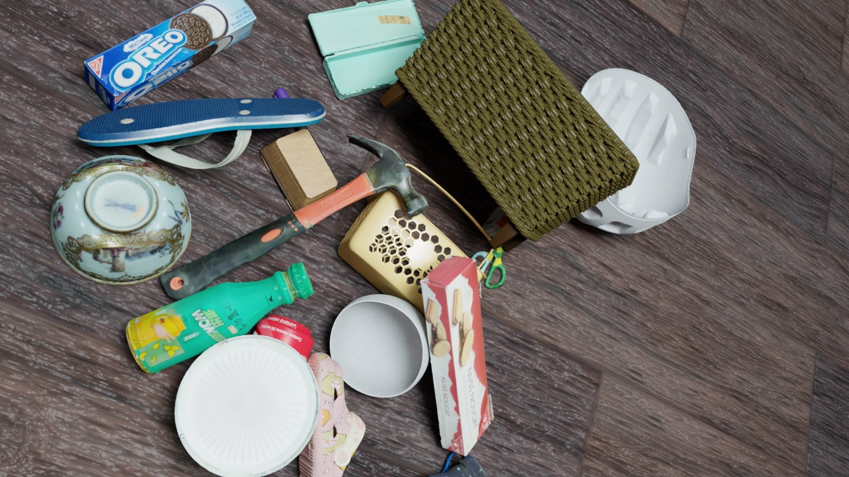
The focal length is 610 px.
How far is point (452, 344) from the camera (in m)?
0.768
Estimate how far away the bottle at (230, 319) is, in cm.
72.0
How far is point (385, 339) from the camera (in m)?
0.770
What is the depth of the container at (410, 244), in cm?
84.8
